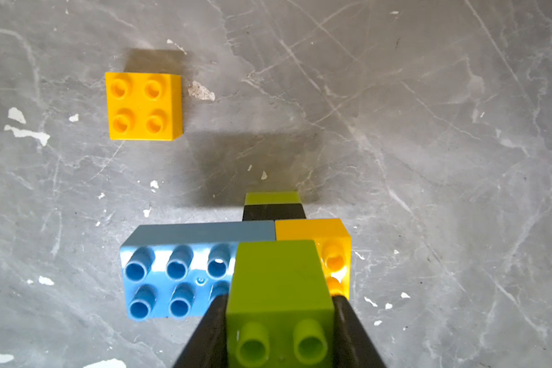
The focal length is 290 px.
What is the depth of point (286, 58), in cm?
16.4
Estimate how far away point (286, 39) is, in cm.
16.3
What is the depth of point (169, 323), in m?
0.19
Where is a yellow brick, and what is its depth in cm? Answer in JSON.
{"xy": [143, 96], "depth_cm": 14.4}
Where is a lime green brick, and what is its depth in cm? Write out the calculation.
Location: (279, 310)
Opposite edges: (226, 321), (333, 321)
Apparent size = 333 - 226 = 107 px
Actual size ≈ 2.9 cm
Distance from the camera = focal length × actual size / apparent size = 290 × 2.9 / 107 = 7.9 cm
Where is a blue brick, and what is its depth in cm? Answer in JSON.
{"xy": [175, 259], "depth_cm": 11.8}
